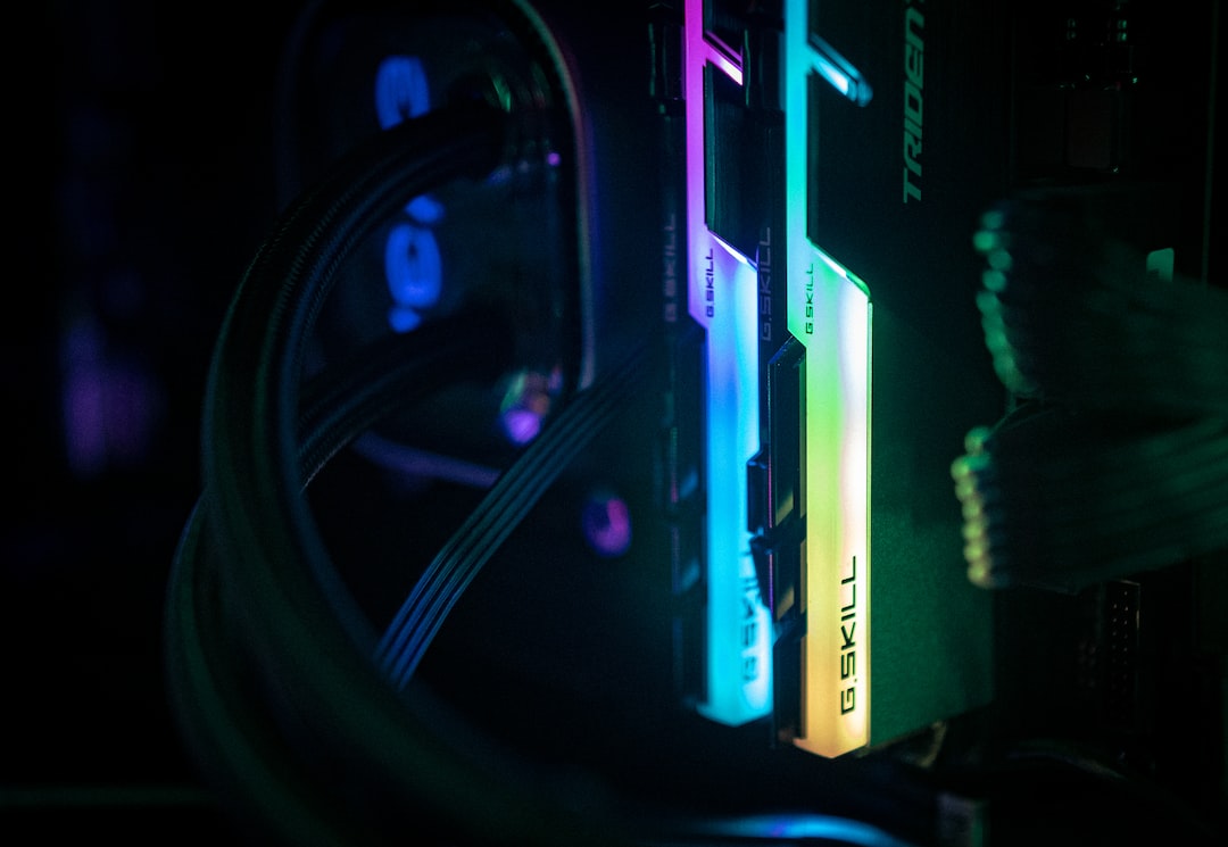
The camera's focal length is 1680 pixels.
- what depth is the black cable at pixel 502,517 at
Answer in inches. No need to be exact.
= 8
